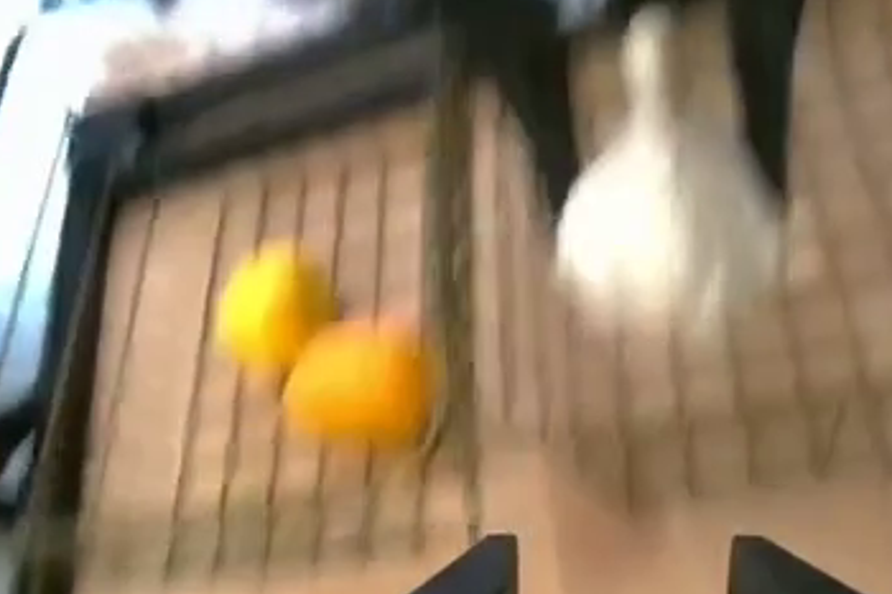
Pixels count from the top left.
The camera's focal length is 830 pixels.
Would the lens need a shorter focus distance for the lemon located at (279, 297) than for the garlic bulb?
no
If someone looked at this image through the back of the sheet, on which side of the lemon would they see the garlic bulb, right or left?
left
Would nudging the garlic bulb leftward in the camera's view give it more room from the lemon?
no
